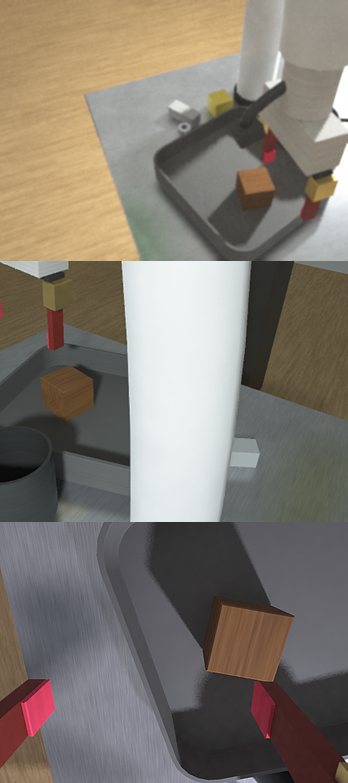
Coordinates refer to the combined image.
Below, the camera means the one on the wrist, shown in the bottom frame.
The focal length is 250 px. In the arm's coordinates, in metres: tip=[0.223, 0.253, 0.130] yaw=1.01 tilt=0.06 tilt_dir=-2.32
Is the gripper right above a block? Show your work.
Block: pixel (245, 638)
Where the gripper would land: (168, 639)
Offset right in the image ≈ 0.057 m
Offset up in the image ≈ 0.017 m
Image right, in the arm's axes = (cos(yaw), sin(yaw)) = (cos(1.01), sin(1.01)) = (0.532, 0.847)
Image up, in the arm's axes = (-sin(yaw), cos(yaw)) = (-0.847, 0.532)
Move = offset right · image right + offset up · image up = 0.057 · (0.532, 0.847) + 0.017 · (-0.847, 0.532) = (0.016, 0.057) m
Goal = tip + move = (0.223, 0.253) + (0.016, 0.057) = (0.239, 0.310) m
Length of the move = √(0.016² + 0.057²) = 0.059 m
Lined up (within 0.02 m)? 0.059 ≥ 0.02, so no
